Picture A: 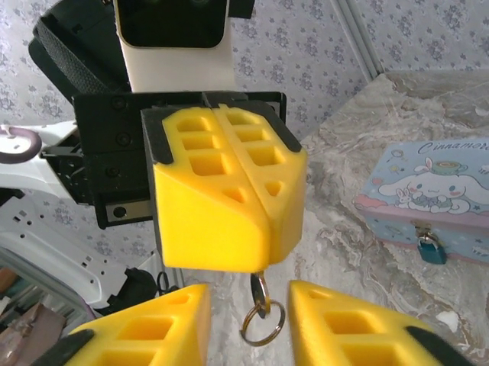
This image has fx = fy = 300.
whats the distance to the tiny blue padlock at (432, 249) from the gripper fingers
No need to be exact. 33 centimetres
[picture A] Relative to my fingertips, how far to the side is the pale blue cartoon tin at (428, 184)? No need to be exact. 22 centimetres to the right
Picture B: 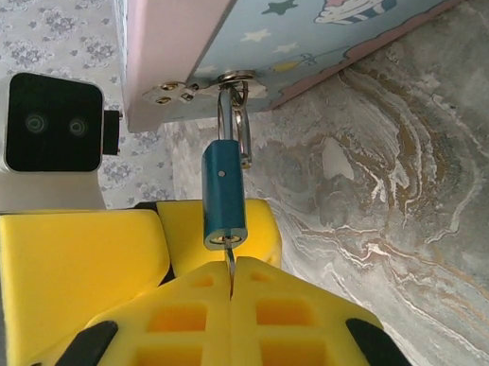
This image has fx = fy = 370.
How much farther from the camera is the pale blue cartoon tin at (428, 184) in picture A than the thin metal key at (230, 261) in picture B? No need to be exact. 26 centimetres
